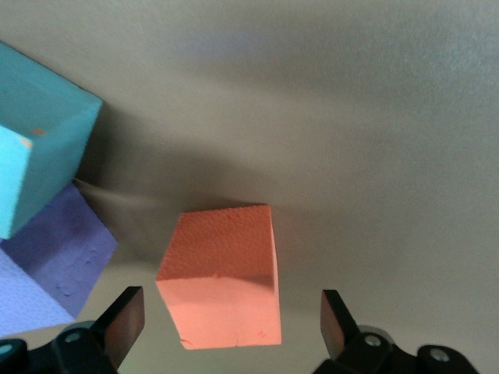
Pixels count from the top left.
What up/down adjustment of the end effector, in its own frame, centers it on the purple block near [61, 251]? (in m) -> The gripper's vertical error to the purple block near [61, 251], expressed in its own frame, is 0.027 meters up.
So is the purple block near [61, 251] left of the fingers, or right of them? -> To reach the purple block near [61, 251], the hand has to go left.
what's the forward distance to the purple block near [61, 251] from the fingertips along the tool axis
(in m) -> The forward offset of the purple block near [61, 251] from the gripper's fingertips along the tool axis is 0.007 meters.
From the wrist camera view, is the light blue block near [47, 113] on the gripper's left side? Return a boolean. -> True
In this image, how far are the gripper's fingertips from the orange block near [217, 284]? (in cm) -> The separation between the fingertips and the orange block near [217, 284] measures 2.1 centimeters.
